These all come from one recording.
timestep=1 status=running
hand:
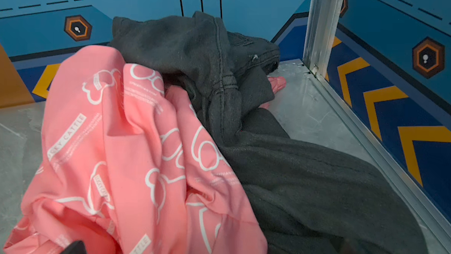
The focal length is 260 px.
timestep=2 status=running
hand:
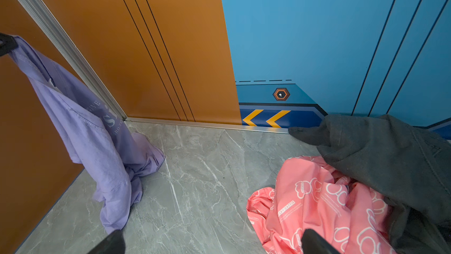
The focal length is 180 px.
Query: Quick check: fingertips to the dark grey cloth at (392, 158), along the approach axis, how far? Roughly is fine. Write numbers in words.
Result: nineteen centimetres
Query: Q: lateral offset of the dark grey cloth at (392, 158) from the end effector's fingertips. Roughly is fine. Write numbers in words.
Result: right by thirty-one centimetres
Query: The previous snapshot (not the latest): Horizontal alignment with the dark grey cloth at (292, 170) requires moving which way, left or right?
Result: right
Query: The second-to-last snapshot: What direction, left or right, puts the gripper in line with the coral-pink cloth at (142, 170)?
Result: left
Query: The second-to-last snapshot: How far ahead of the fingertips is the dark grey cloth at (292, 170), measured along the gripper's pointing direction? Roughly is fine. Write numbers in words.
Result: ten centimetres
